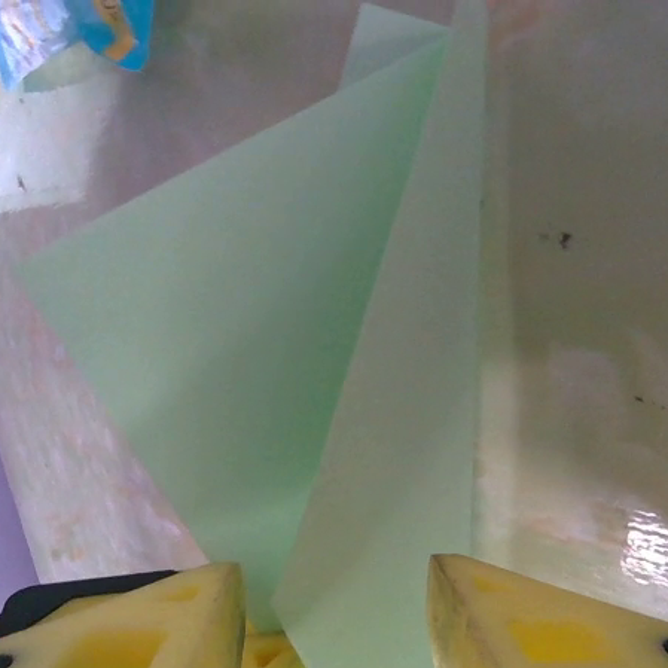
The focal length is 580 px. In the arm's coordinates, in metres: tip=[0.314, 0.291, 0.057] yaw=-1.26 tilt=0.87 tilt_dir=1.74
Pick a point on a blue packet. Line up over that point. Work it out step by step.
Blue packet: at (33, 30)
Where the gripper would land: (492, 488)
Gap right in the picture ~ -0.166 m
Gap up in the picture ~ 0.109 m
Picture right, in the arm's axes = (cos(yaw), sin(yaw)) = (cos(-1.26), sin(-1.26)) = (0.306, -0.952)
Picture up, in the arm's axes = (-sin(yaw), cos(yaw)) = (0.952, 0.306)
Move = gap right * picture right + gap up * picture up = -0.166 * (0.306, -0.952) + 0.109 * (0.952, 0.306) = (0.053, 0.191) m
Goal = tip + move = (0.314, 0.291) + (0.053, 0.191) = (0.367, 0.482) m
Distance to move = sqrt(0.053**2 + 0.191**2) = 0.198 m
Lined up to begin with (within 0.02 m)? 0.198 >= 0.02, so no
